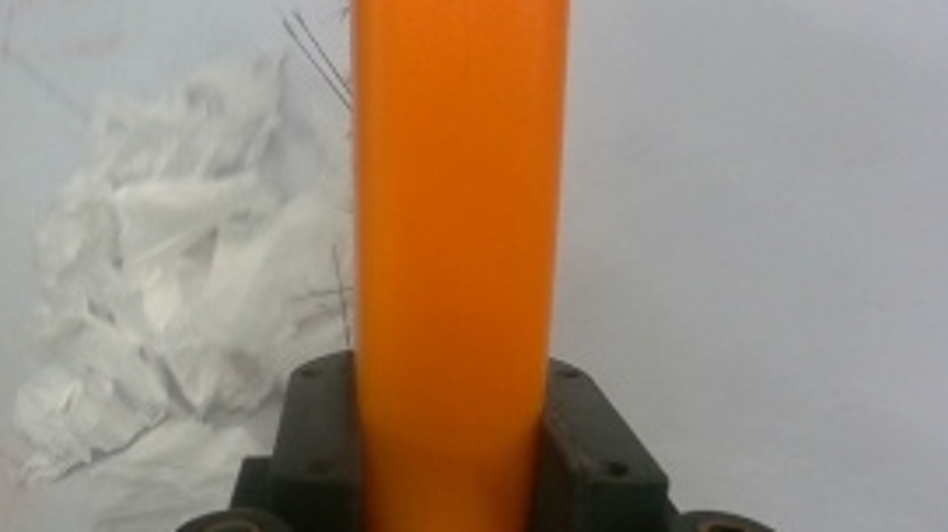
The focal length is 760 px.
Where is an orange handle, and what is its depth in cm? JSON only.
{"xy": [463, 15], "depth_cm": 7.7}
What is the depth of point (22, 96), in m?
0.247
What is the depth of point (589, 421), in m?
0.087
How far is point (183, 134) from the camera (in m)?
0.225
